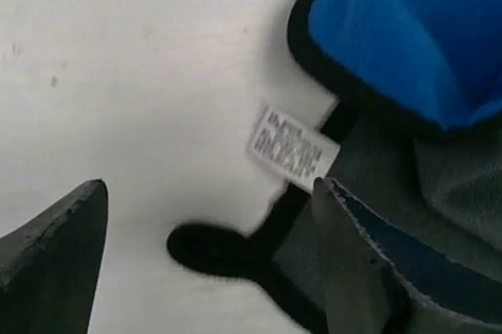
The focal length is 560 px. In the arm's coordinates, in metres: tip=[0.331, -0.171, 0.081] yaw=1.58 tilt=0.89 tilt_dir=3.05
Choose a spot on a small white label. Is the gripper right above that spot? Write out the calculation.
Small white label: pixel (301, 156)
Spot straight below the gripper: (197, 167)
Error right in the image ≈ 0.041 m
Error up in the image ≈ 0.004 m
Image right, in the arm's axes = (cos(yaw), sin(yaw)) = (cos(1.58), sin(1.58)) = (-0.009, 1.000)
Image up, in the arm's axes = (-sin(yaw), cos(yaw)) = (-1.000, -0.009)
Move = error right × image right + error up × image up = 0.041 × (-0.009, 1.000) + 0.004 × (-1.000, -0.009) = (-0.004, 0.041) m
Target = tip + move = (0.331, -0.171) + (-0.004, 0.041) = (0.327, -0.130) m
Distance to move = √((-0.004)² + 0.041²) = 0.041 m
Lined up (within 0.02 m)? 0.041 ≥ 0.02, so no
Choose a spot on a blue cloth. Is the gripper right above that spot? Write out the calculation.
Blue cloth: pixel (426, 16)
Spot straight below the gripper: (197, 167)
Error right in the image ≈ 0.080 m
Error up in the image ≈ 0.055 m
Image right, in the arm's axes = (cos(yaw), sin(yaw)) = (cos(1.58), sin(1.58)) = (-0.009, 1.000)
Image up, in the arm's axes = (-sin(yaw), cos(yaw)) = (-1.000, -0.009)
Move = error right × image right + error up × image up = 0.080 × (-0.009, 1.000) + 0.055 × (-1.000, -0.009) = (-0.056, 0.080) m
Target = tip + move = (0.331, -0.171) + (-0.056, 0.080) = (0.275, -0.091) m
Distance to move = √((-0.056)² + 0.080²) = 0.098 m
Lined up (within 0.02 m)? 0.098 ≥ 0.02, so no
